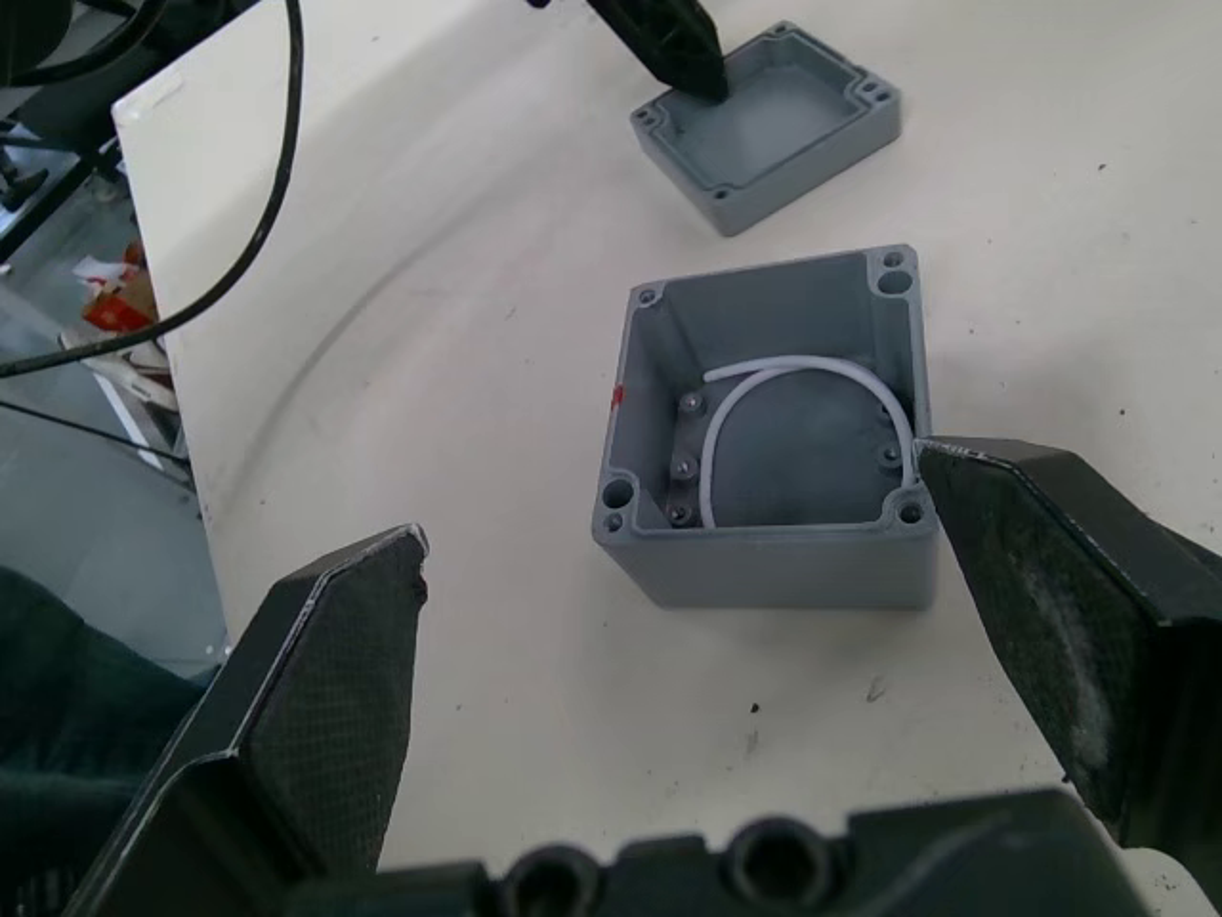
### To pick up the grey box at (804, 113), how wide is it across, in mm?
Somewhere near 77 millimeters.

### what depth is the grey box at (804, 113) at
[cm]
Maybe 27.9 centimeters.

